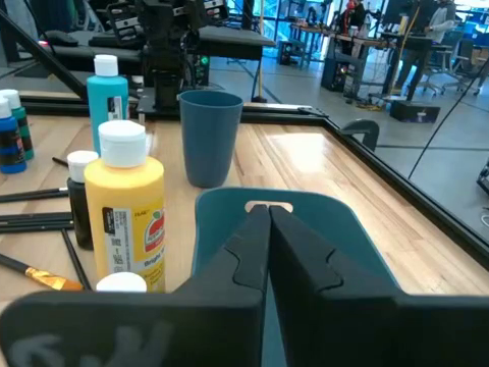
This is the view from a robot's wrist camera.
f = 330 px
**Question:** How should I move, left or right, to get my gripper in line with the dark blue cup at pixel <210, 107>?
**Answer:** left

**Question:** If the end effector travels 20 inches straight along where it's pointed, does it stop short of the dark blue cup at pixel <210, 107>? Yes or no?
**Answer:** no

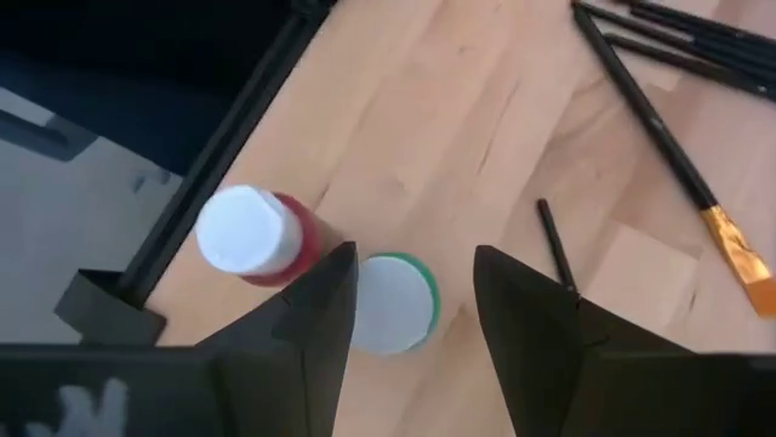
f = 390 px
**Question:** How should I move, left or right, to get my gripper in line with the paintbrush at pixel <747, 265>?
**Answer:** right

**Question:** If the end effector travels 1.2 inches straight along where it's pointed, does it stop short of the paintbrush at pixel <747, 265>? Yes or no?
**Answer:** yes

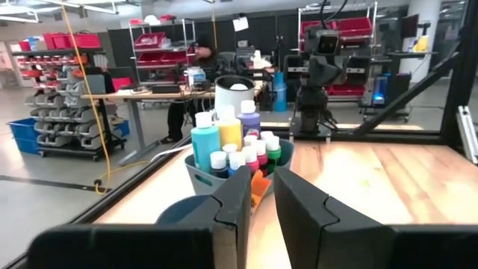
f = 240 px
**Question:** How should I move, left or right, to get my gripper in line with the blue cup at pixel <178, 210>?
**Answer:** left

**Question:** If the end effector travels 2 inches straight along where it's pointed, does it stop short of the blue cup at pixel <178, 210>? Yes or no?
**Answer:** yes

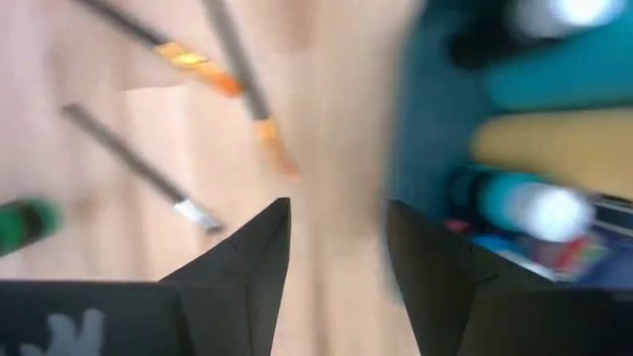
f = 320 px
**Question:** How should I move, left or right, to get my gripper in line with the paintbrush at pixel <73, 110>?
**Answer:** left

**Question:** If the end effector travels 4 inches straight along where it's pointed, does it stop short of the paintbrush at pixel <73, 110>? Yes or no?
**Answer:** yes

